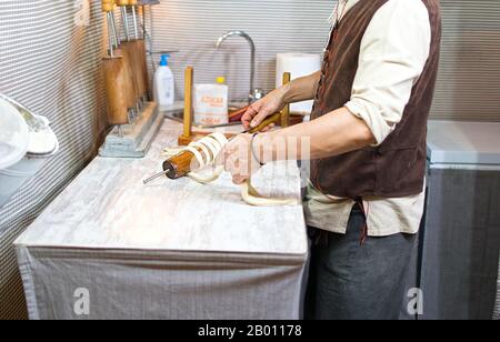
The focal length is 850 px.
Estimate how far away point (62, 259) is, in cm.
235.9
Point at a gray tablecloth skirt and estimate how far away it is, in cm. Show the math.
Pixel: (159, 284)
Edges: (23, 282), (301, 287)
Span in the image = sqrt((301 - 23)**2 + (287 - 282)**2) = 278 px
Real span ~ 77.6 cm
Depth = focal length * real span / span in the image = 850 * 77.6 / 278 = 237.3 cm
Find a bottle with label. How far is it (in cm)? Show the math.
Pixel: (165, 83)
Edges: (163, 54), (163, 106)
Span in the image = 106 - 54 = 52 px
Real span ~ 22.1 cm
Depth = focal length * real span / span in the image = 850 * 22.1 / 52 = 361.2 cm
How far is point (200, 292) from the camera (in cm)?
237.9
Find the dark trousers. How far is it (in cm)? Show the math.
Pixel: (357, 273)
Edges: (306, 297), (415, 248)
Span in the image = sqrt((415 - 306)**2 + (297 - 248)**2) = 120 px
Real span ~ 37.2 cm
Depth = focal length * real span / span in the image = 850 * 37.2 / 120 = 263.5 cm
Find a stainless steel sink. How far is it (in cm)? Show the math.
Pixel: (180, 113)
Edges: (160, 112), (246, 104)
Span in the image = sqrt((246 - 160)**2 + (112 - 104)**2) = 86 px
Real span ~ 36.8 cm
Depth = focal length * real span / span in the image = 850 * 36.8 / 86 = 363.7 cm
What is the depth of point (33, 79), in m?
2.64
